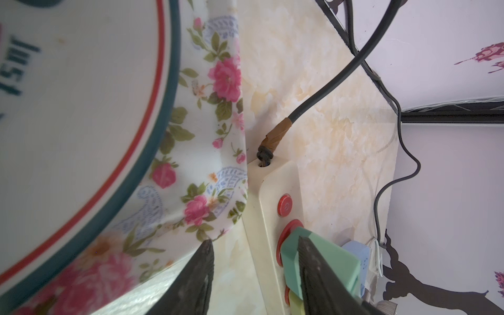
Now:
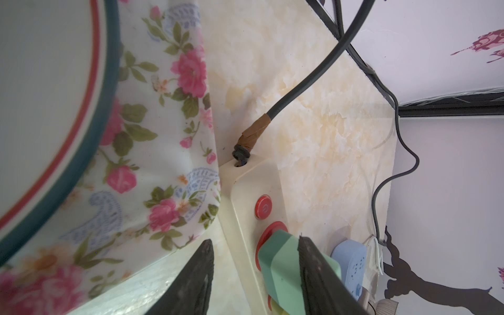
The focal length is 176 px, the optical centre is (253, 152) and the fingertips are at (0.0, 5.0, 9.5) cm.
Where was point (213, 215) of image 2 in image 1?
[240, 211]
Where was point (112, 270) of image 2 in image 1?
[156, 259]
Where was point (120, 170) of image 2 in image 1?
[163, 167]
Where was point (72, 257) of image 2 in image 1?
[121, 245]
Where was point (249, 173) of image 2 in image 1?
[275, 173]
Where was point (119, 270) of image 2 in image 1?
[163, 258]
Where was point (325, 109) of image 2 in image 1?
[335, 113]
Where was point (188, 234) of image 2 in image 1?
[219, 228]
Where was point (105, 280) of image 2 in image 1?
[151, 267]
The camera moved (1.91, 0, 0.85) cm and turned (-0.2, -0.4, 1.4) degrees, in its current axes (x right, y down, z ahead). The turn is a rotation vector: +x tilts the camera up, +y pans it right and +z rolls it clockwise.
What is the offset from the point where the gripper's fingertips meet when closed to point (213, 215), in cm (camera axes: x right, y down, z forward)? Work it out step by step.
Match in image 1: (240, 211)
Lens distortion: small
Corrected for the turn = (240, 211) rotated by (0.2, 0.4, -1.4) degrees = (243, 211)
Disparity in x = 243 - 213 = 30 px
Pixels from centre = 243 - 253 = -10 px
Depth = (focal length · move right - pixels from centre · move ahead) / disparity = (176 · 1.91 - (-10) · 0.85) / 30 = (336.16 - (-8.5)) / 30 = 344.66 / 30 = 11.5 cm
Right of the camera ≈ -2.7 cm
Down from the camera ≈ 3.9 cm
From the fingertips = (right, down, depth) - fingertips = (-2.7, 3.9, 11.5) - (0.0, 5.0, 9.5) = (-2.7, -1.1, 2.0) cm
Between the fingers? no
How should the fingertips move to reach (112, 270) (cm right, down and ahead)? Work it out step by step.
Match in image 1: (156, 259)
Lens distortion: small
Corrected for the turn = (156, 259) rotated by (0.2, 0.4, -1.4) degrees = (160, 260)
Disparity in x = 160 - 112 = 48 px
Pixels from centre = 160 - 253 = -93 px
Depth = (focal length · move right - pixels from centre · move ahead) / disparity = (176 · 1.91 - (-93) · 0.85) / 48 = (336.16 - (-79.05)) / 48 = 415.21 / 48 = 8.7 cm
Right of the camera ≈ -7.0 cm
Down from the camera ≈ 5.5 cm
From the fingertips = (right, down, depth) - fingertips = (-7.0, 5.5, 8.7) - (0.0, 5.0, 9.5) = (-7.0, 0.5, -0.8) cm
Between the fingers? no
